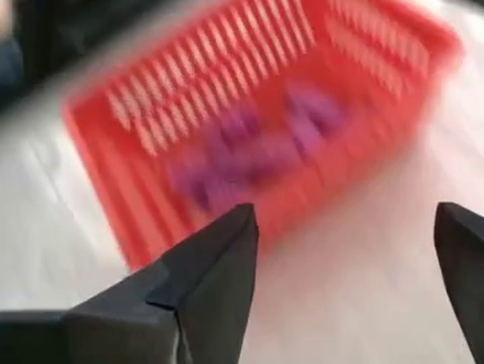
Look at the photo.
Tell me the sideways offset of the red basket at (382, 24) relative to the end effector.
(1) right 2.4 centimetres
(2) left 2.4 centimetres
(1) right 2.4 centimetres
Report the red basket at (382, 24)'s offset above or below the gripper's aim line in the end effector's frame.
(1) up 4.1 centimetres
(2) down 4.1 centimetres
(1) up 4.1 centimetres
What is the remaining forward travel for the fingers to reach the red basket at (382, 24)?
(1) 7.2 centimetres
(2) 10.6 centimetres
(2) 10.6 centimetres
